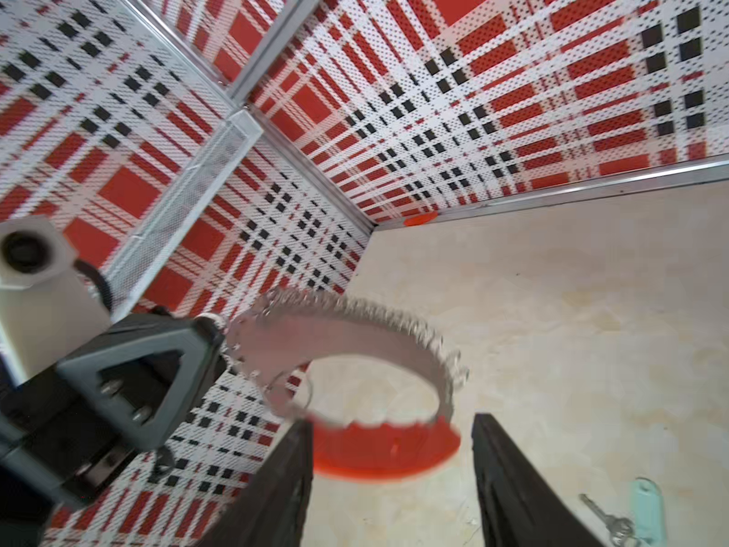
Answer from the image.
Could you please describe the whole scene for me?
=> A blurry curved object with a grey, frayed-looking edge and a bright orange-red part is near the dark gripper fingers, above a pale beige surface. Behind it are white perforated panels with a red and black checked pattern and metal edging. Some small metal keys and a light teal item lie near the bottom right, and another robotic-looking device is on the left.
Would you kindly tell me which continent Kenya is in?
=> Kenya is in Africa.
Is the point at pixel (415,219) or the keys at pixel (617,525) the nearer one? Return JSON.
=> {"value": "keys"}
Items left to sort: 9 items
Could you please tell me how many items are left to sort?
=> There are 9 items left to sort.
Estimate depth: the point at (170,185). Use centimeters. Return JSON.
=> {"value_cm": 66.5}
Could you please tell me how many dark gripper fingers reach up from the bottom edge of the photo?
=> Two fingers.
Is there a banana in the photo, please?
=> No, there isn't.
